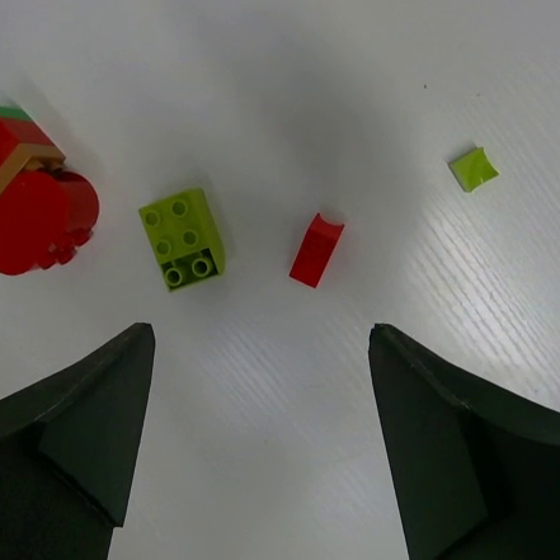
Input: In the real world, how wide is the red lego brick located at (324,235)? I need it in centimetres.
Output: Approximately 1.6 centimetres
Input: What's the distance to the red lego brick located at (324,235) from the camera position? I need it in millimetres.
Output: Approximately 247 millimetres
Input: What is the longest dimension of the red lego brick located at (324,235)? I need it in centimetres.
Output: Approximately 3.3 centimetres
